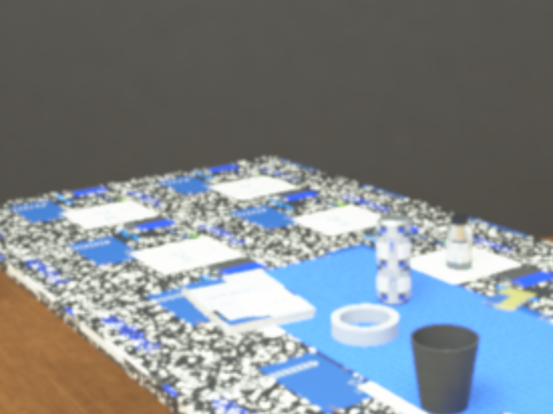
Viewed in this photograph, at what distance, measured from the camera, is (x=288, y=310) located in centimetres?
143.0

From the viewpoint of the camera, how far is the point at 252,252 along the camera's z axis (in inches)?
69.24

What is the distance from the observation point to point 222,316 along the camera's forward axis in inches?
55.85

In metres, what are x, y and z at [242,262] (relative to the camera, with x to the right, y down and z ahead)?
(-0.060, 0.098, 1.706)

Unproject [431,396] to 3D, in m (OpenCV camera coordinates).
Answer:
(0.181, 0.223, 1.117)

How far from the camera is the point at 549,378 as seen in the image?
1.201 m

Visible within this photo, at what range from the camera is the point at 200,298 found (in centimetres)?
149.5

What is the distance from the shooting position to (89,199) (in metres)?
2.168

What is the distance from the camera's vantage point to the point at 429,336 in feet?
3.808

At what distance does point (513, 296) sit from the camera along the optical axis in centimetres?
148.1

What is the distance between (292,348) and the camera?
1334 millimetres
